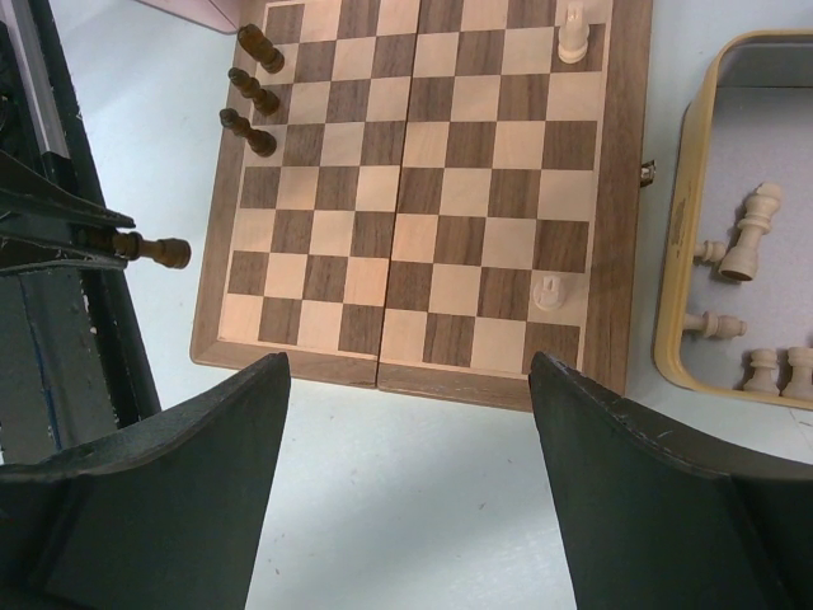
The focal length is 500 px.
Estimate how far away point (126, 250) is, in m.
0.250
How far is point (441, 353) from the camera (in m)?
0.299
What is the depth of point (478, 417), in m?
0.314
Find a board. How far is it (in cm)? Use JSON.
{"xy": [452, 165], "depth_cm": 30.9}
